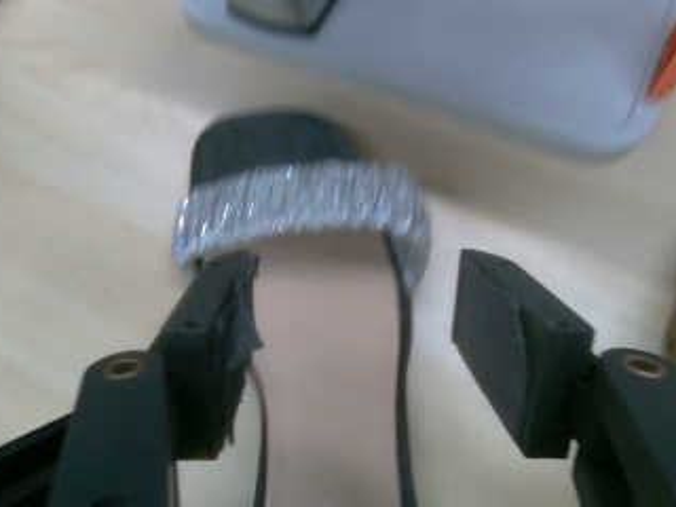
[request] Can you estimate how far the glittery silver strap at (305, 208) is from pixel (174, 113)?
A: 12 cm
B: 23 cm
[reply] A
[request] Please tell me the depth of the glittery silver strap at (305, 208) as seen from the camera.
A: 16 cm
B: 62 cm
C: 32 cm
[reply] A
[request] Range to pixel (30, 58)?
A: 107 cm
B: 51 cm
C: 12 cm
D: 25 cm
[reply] D
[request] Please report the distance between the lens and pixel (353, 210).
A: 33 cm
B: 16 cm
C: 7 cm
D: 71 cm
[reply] B
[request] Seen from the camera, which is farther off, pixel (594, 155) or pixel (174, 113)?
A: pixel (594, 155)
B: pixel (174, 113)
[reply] B
